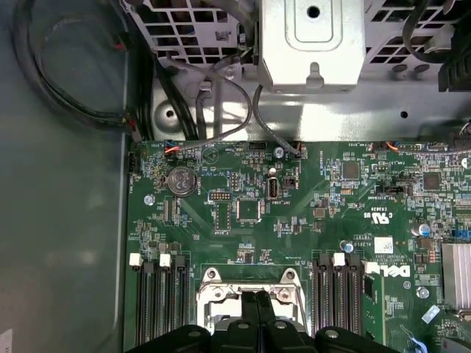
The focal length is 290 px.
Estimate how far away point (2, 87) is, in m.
0.106
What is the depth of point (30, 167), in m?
0.120
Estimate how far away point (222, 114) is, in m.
0.231
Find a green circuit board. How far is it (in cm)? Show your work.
Position in the image: (249, 209)
Edges: (127, 245), (440, 246)
Span in the image = √((440 - 127)² + (246 - 245)²) = 313 px
Actual span ≈ 22.4 cm
Depth = focal length · actual span / span in the image = 290 · 22.4 / 313 = 20.8 cm
